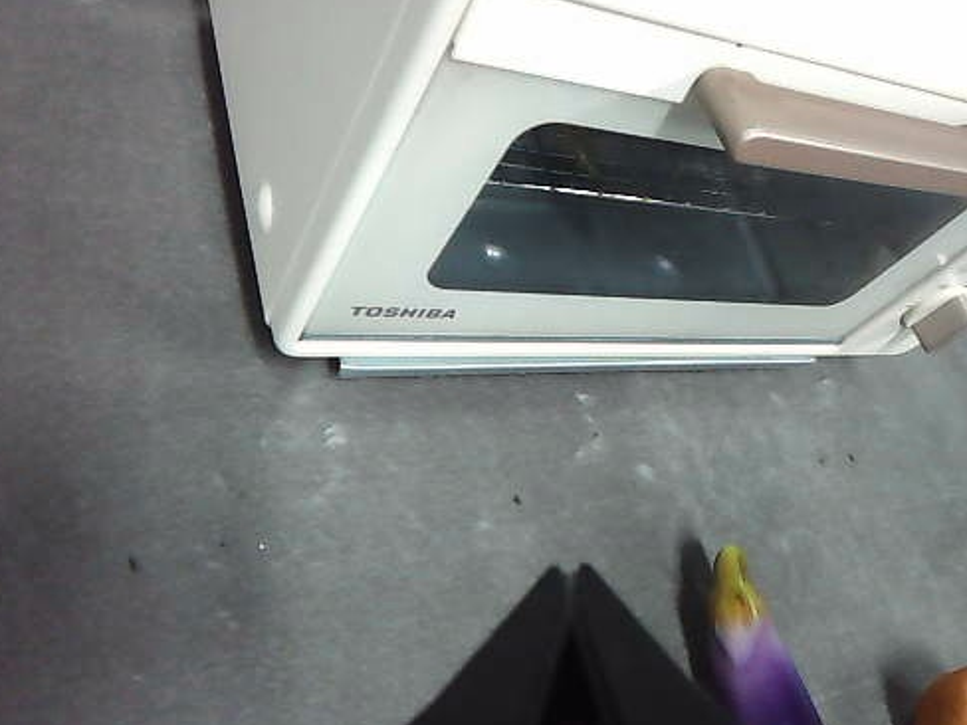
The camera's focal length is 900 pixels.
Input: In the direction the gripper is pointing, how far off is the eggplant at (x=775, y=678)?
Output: 0.202 m.
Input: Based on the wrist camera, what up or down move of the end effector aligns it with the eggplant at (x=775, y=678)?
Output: 0.179 m down.
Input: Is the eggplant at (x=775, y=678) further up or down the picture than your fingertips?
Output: Down.
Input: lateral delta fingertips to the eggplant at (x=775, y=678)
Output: 0.083 m to the right.
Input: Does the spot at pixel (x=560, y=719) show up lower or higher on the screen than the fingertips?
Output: Lower.
